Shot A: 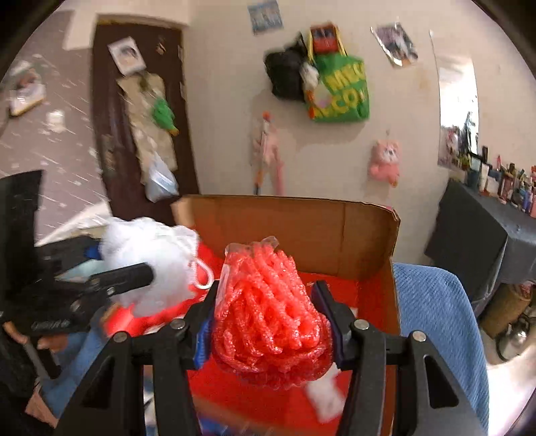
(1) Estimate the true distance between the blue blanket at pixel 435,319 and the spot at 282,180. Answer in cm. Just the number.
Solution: 120.2
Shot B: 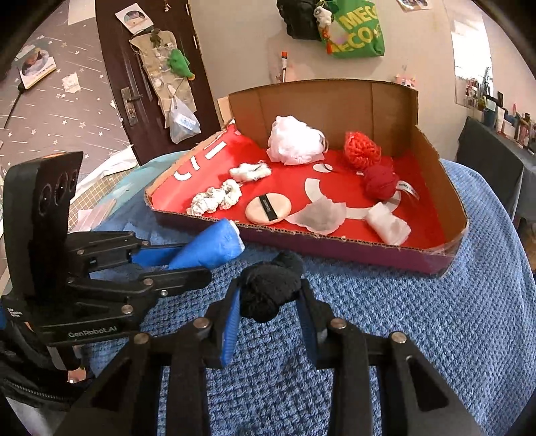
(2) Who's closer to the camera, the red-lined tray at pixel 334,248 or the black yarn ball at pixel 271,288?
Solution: black yarn ball
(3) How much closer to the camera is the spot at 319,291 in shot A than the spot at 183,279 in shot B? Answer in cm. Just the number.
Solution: 2.5
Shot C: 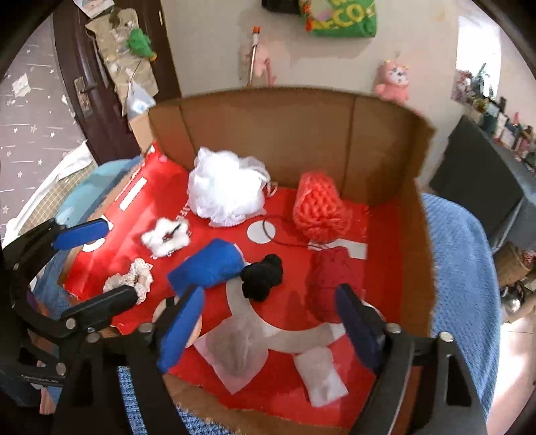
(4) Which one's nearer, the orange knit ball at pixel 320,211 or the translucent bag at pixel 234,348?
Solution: translucent bag
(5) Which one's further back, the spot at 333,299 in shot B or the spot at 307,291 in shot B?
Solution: spot at 333,299 in shot B
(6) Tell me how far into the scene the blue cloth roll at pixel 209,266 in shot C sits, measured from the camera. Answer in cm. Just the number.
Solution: 19.0
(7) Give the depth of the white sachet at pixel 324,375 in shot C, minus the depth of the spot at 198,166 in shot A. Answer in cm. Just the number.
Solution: -143.6
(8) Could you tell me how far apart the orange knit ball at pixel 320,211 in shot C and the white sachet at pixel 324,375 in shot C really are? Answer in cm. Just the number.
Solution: 14.3
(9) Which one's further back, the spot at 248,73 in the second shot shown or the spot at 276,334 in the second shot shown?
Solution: spot at 248,73 in the second shot shown
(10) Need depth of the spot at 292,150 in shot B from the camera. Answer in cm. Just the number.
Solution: 30.0
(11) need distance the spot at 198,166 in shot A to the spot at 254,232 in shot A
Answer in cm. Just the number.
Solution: 143.6
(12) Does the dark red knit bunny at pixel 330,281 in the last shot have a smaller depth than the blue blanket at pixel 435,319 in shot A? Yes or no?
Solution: yes
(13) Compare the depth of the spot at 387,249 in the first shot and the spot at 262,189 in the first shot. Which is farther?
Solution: spot at 262,189 in the first shot
